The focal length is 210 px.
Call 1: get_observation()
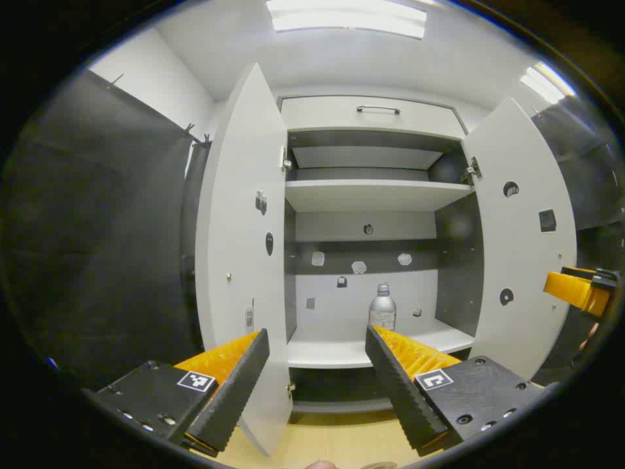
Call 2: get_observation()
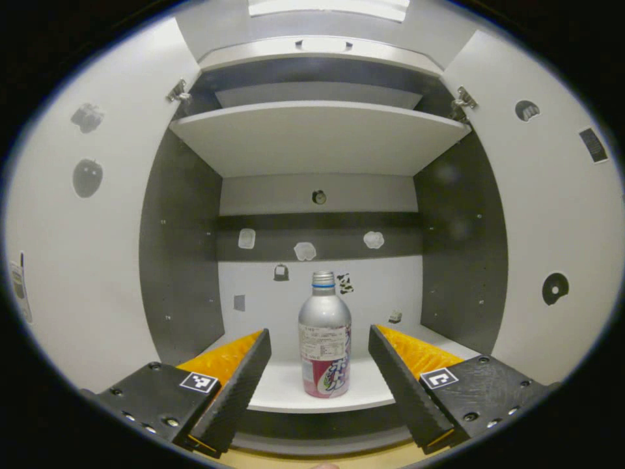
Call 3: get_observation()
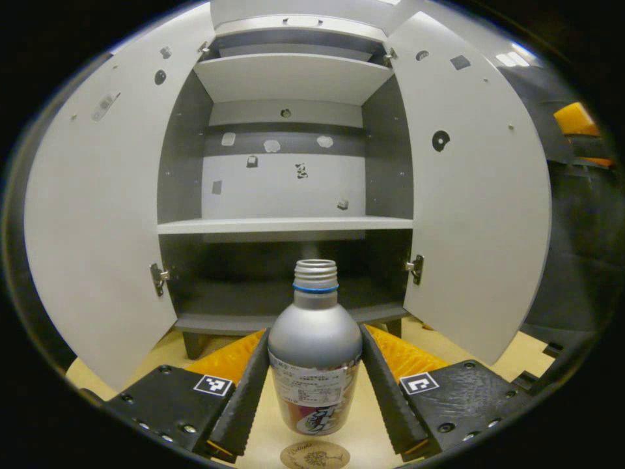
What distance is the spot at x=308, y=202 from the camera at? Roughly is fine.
595 mm

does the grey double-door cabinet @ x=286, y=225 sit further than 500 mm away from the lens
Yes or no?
No

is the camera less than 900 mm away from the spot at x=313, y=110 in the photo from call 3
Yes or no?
Yes

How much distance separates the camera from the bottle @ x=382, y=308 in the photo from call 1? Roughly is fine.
394 mm

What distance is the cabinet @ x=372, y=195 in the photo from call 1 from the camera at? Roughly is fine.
501 mm

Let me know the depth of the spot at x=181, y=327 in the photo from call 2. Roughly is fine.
251 mm

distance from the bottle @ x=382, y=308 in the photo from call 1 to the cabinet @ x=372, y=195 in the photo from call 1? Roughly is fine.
308 mm

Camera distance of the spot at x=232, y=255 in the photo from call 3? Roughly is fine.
526 mm

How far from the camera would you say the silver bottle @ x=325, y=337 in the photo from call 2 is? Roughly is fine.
193 mm

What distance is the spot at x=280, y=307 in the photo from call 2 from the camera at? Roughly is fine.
428 mm

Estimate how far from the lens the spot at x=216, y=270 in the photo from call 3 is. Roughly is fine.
523 mm

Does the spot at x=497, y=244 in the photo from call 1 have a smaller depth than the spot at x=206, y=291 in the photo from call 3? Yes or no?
Yes

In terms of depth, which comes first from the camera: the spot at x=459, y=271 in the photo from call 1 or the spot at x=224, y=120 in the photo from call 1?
The spot at x=224, y=120 in the photo from call 1

